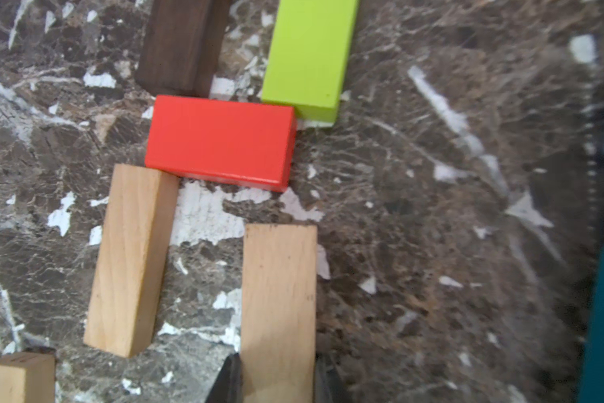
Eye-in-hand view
Input: Tell me the horizontal and vertical moves to align the end effector with the gripped tan block located at (279, 292). In millimeters, please.
Output: 1 mm to the right and 27 mm up should do it.
Input: Ignoring left-right and up-down, how far ahead of the fingers along the tool axis is the gripped tan block located at (279, 292)? In millimeters, please.
Output: Around 7 mm forward.
